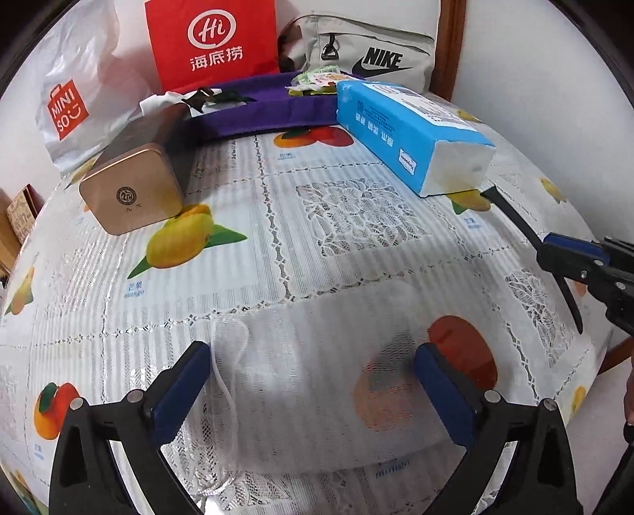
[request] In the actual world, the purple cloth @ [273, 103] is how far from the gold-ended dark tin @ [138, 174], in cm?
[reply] 16 cm
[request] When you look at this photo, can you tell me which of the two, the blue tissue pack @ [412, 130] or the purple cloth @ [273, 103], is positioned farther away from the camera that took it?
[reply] the purple cloth
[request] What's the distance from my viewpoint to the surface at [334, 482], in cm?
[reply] 8 cm
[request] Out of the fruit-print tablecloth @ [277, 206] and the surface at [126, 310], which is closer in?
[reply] the surface at [126, 310]
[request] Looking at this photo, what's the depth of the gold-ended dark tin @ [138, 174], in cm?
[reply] 13 cm
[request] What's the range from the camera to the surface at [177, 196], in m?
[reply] 0.15 m
